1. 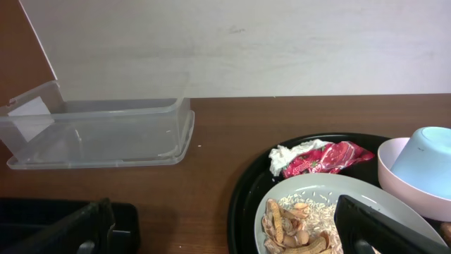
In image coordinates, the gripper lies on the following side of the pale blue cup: left.
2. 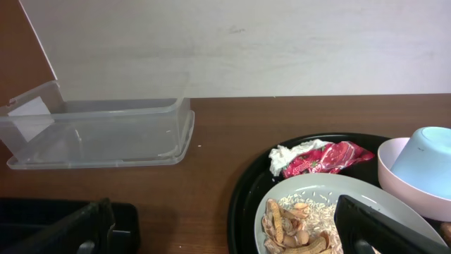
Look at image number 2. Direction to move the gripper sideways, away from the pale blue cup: left.
